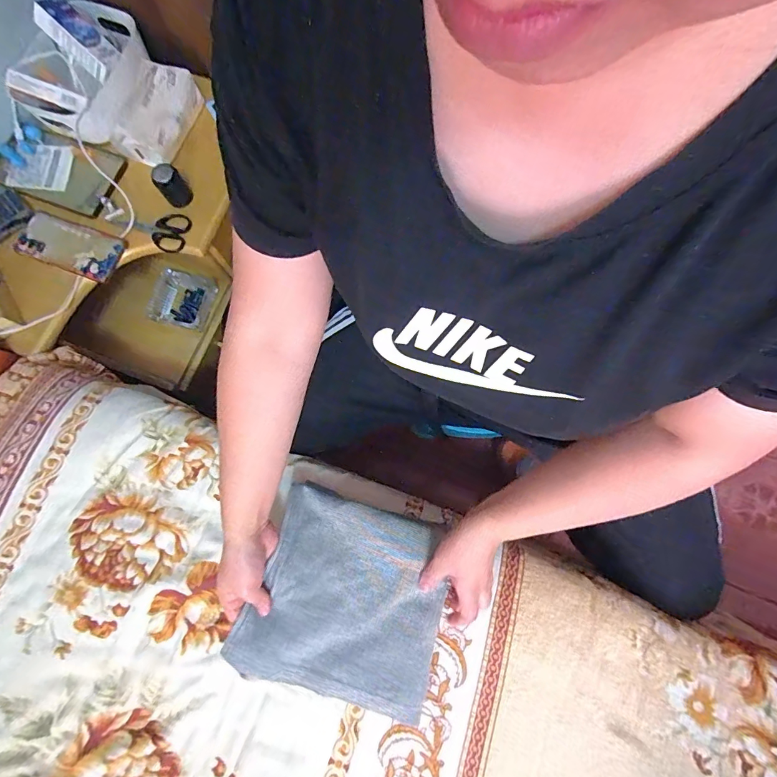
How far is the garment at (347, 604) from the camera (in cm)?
46.0
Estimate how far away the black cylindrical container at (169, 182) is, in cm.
62.4
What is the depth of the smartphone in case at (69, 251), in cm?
62.7
